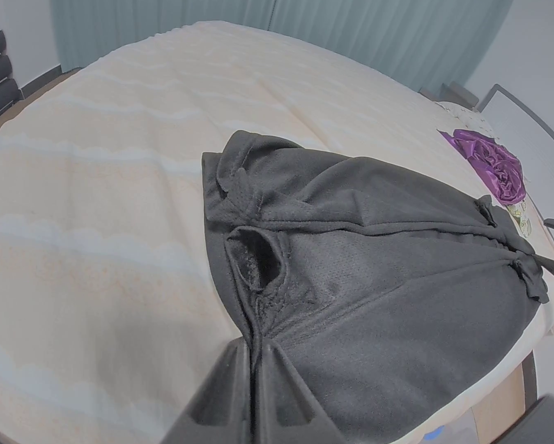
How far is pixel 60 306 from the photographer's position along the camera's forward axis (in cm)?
6.5

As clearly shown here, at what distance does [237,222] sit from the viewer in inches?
4.72

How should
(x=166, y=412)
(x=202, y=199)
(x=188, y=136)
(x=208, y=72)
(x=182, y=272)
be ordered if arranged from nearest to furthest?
(x=166, y=412) → (x=182, y=272) → (x=202, y=199) → (x=188, y=136) → (x=208, y=72)

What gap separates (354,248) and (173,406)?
13.0 cm

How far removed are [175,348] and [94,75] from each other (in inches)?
13.62

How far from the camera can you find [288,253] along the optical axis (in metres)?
0.121

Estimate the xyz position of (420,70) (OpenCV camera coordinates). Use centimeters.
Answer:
(120.5, -123.5, 137.5)

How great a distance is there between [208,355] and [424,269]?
16.1 cm

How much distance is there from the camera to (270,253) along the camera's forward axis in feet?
0.382

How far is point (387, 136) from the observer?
0.323 meters

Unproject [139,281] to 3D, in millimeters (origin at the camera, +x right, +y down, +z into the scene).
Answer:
(-67, 29, 89)

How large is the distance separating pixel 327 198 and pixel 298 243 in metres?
0.046

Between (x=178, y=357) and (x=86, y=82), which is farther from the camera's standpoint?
(x=86, y=82)

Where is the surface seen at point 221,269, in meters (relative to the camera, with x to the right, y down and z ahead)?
(-0.028, 0.024, 0.104)

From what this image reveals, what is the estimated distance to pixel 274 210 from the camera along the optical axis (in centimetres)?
12.9

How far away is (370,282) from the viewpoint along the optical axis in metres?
0.124

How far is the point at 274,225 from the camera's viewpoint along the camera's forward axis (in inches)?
4.94

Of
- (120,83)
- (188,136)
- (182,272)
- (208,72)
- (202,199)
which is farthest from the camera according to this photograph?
(208,72)

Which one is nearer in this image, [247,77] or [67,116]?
[67,116]

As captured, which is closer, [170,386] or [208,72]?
[170,386]

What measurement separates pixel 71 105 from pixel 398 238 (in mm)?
337

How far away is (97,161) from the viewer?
0.123 meters

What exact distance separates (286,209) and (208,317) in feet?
0.248
